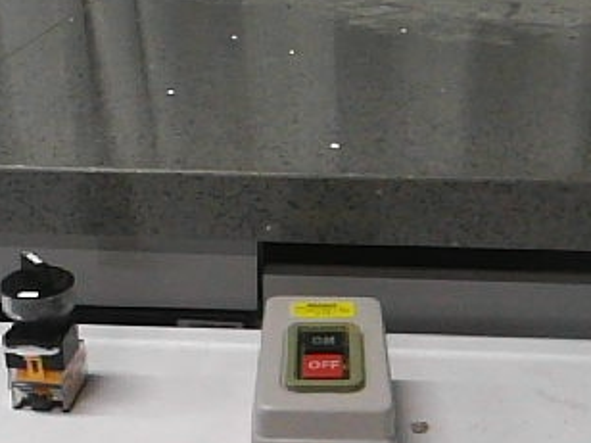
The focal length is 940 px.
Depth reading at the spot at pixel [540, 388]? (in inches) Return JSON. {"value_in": 18.9}
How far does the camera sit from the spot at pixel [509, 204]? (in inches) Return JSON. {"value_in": 19.3}
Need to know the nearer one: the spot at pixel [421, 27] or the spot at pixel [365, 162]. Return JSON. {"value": "spot at pixel [365, 162]"}
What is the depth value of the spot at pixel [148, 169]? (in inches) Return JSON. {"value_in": 19.6}
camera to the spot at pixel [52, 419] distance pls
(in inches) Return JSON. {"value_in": 17.6}
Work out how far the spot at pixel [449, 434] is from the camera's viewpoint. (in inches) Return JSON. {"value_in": 17.4}
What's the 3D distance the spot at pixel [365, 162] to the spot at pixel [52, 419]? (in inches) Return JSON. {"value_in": 8.3}
